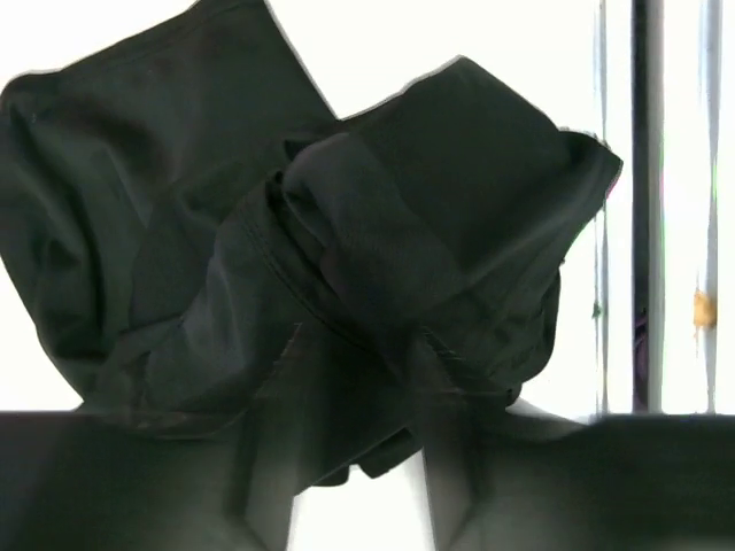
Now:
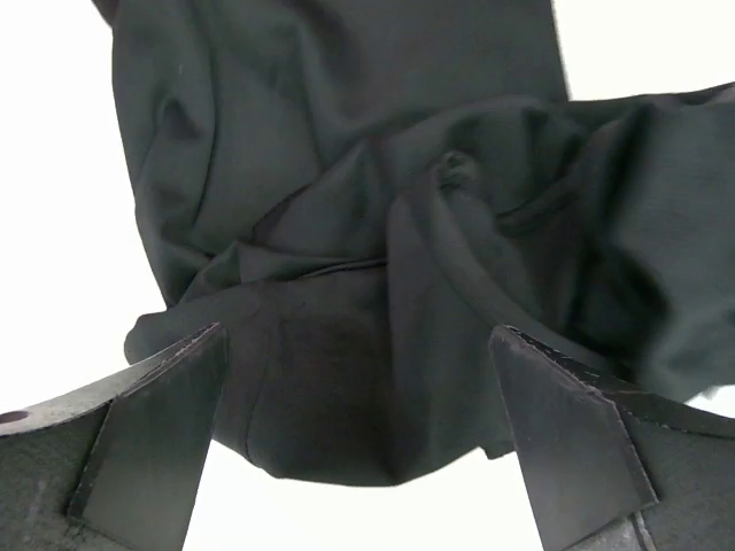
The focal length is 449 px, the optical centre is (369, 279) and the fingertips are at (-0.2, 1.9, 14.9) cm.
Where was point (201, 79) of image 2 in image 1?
[65, 216]
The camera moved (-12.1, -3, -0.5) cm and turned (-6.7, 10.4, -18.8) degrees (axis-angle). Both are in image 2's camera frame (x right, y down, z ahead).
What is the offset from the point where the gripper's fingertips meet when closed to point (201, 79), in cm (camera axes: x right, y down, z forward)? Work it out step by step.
Match in image 1: (65, 216)
Lens distortion: small
Without the rotation = (65, 216) rotated by (6.7, -10.4, 18.8) degrees = (-31, 18)
Disparity in x = -31 - 201 = -232 px
Pixels from centre = -31 - 369 = -400 px
Depth = (focal length × move right - pixels from centre × move ahead) / disparity = (449 × (-12.1) - (-400) × (-0.5)) / (-232) = (-5432.9 - 200) / (-232) = -5632.9 / (-232) = 24.3 cm
Right of the camera = (x - centre x) × depth / focal length = (201 - 369) × 24.3 / 449 = -9.1 cm
Down from the camera = (y - centre y) × depth / focal length = (79 - 279) × 24.3 / 449 = -10.8 cm
Offset = (right, down, depth) - fingertips = (-9.1, -10.8, 24.3) - (-0.2, 1.9, 14.9) = (-8.9, -12.7, 9.4) cm
Is that point where the fingertips would close? no
